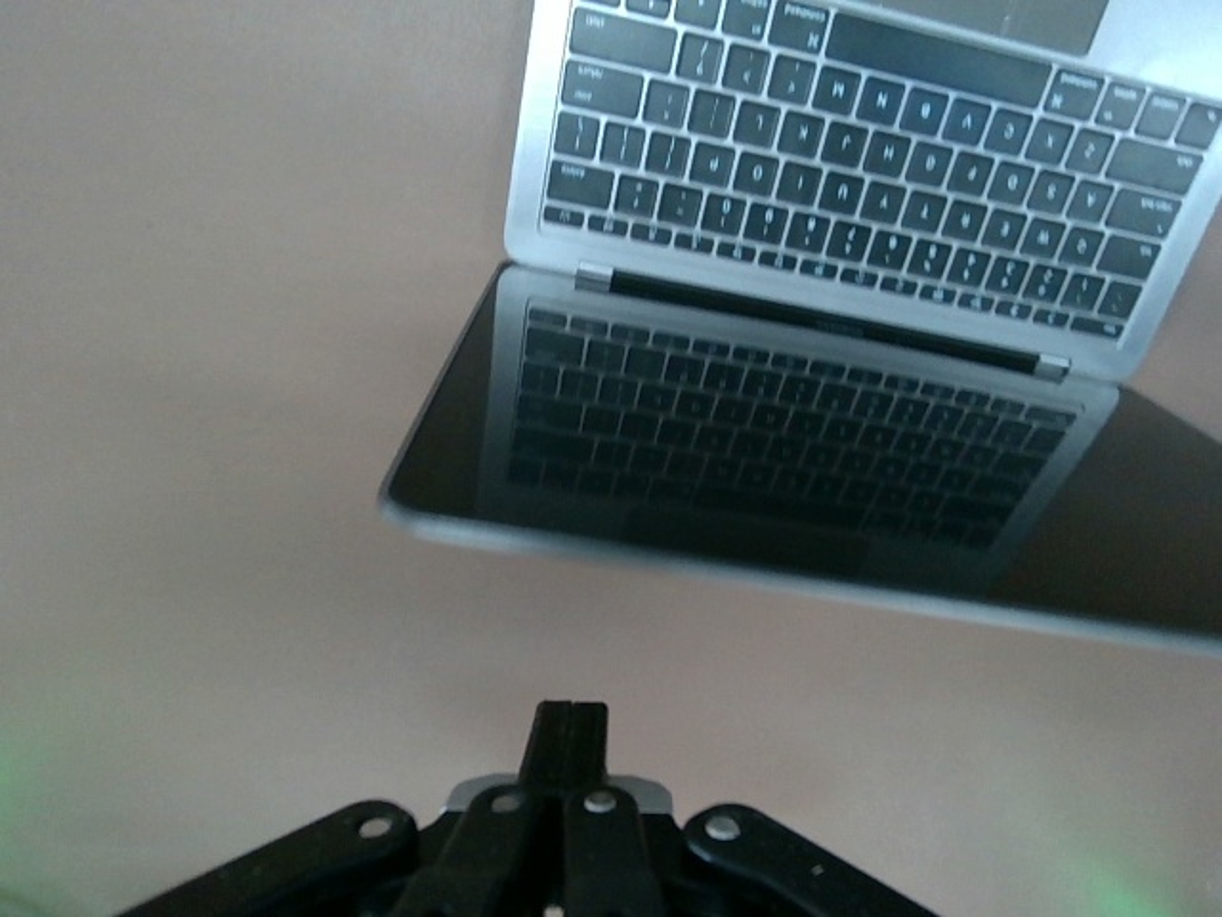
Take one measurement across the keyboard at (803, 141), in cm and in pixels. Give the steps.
Actual size: about 27.1 cm
Edges: (559, 92), (1175, 218)
Size in the image = sqrt((1175 - 559)^2 + (218 - 92)^2) = 629 px
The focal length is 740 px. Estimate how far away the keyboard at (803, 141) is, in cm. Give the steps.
Distance from the camera = focal length * actual size / size in the image = 740 * 27.1 / 629 = 31.9 cm
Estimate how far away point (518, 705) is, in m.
0.42
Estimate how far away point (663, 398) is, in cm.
22.3
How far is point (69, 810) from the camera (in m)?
0.44
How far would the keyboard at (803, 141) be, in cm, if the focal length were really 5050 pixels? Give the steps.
Distance from the camera = focal length * actual size / size in the image = 5050 * 27.1 / 629 = 217.6 cm
